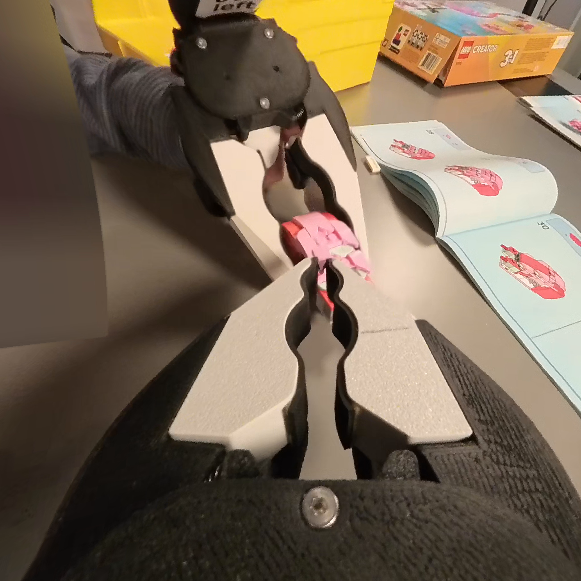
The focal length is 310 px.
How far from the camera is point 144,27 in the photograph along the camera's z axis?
0.408 m

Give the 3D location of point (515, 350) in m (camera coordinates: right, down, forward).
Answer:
(0.142, 0.038, 0.184)

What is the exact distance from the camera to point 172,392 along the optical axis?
0.077 m

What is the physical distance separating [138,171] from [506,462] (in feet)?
1.068

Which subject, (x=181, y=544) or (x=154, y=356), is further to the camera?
(x=154, y=356)

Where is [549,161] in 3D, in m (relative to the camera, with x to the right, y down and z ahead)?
(0.295, -0.146, 0.326)

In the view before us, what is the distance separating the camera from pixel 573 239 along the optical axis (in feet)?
0.794

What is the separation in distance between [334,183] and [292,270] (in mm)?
97

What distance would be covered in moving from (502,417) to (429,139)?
0.366 metres

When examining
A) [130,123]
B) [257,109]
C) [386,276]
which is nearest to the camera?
[257,109]

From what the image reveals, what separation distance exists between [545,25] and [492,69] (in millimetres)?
145

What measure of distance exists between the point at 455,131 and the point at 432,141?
50 millimetres

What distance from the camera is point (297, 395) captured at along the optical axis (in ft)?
0.241

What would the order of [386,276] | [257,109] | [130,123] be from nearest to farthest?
[257,109] < [386,276] < [130,123]

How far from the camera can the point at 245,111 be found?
0.178 m

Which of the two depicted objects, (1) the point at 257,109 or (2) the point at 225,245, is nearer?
(1) the point at 257,109

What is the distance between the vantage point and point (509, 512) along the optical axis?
1.94 inches

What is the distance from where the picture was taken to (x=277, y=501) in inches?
2.03

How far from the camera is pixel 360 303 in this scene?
0.102 m

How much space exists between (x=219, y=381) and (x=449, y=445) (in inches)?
2.09

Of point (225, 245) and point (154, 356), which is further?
point (225, 245)

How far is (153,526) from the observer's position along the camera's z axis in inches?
2.00

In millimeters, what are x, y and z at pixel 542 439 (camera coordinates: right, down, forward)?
(52, 31, 59)
